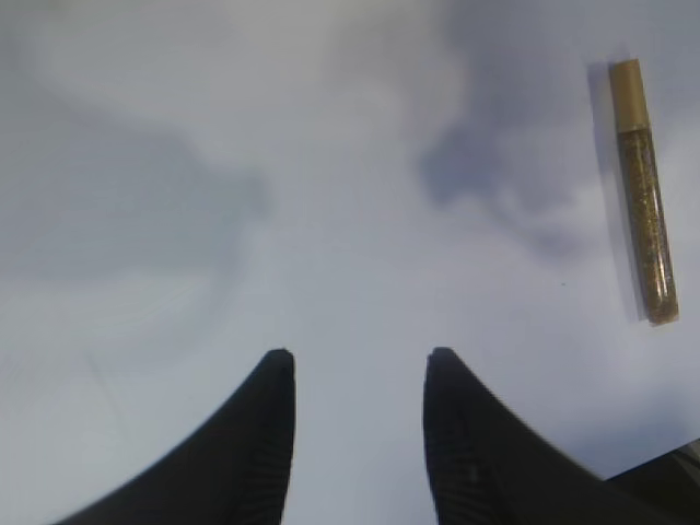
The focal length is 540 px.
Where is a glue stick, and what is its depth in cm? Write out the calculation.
Location: (642, 193)
Edge pixels: (623, 62), (663, 323)
Span in pixels = sqrt((663 - 623)^2 + (323 - 62)^2) = 264 px
Physical span: about 12.7 cm
Depth = focal length * physical span / span in pixels = 540 * 12.7 / 264 = 26.0 cm
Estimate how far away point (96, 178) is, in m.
0.232
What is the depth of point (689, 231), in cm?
27.4
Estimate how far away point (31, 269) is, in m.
0.232
